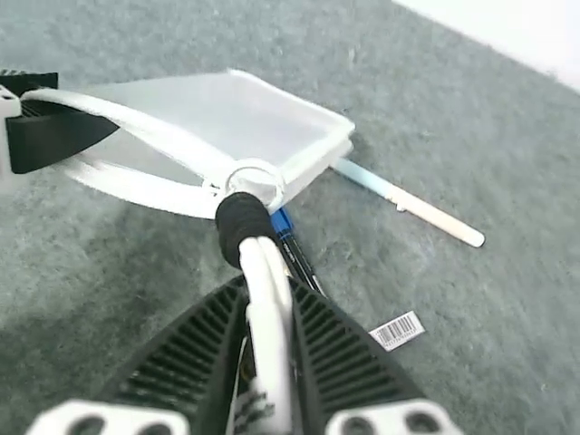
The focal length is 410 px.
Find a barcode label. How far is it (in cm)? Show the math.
Pixel: (398, 331)
Edge pixels: (391, 321), (403, 344)
Size in pixels = √((403 - 391)² + (344 - 321)²) = 26 px
Real size ≈ 1.6 cm
Depth = focal length × real size / size in pixels = 410 × 1.6 / 26 = 25.2 cm
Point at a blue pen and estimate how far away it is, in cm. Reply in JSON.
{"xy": [288, 237], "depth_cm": 29.8}
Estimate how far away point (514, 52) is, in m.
0.42
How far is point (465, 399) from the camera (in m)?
0.26
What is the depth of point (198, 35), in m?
0.41
